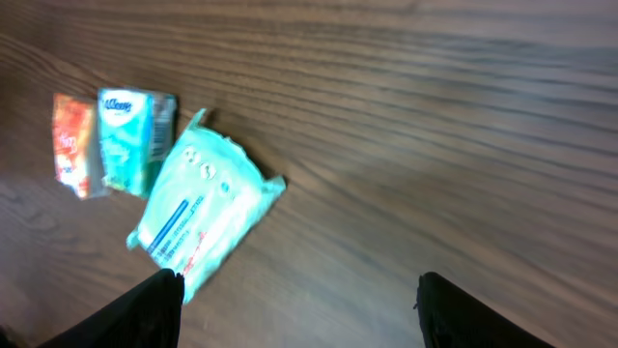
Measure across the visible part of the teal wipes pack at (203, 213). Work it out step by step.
True size ≈ 7.1 cm
Endpoints: (159, 176), (237, 243)
Apparent size = √((237 − 159)² + (243 − 176)²) = 103 px
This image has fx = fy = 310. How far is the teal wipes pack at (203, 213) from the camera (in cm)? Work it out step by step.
Distance = focal length × true size / apparent size = 310 × 7.1 / 103 = 21.4 cm
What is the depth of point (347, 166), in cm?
18.9
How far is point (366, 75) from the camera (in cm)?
17.8
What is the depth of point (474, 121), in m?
0.16
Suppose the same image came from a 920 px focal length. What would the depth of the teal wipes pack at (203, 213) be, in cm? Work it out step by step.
Distance = focal length × true size / apparent size = 920 × 7.1 / 103 = 63.4 cm
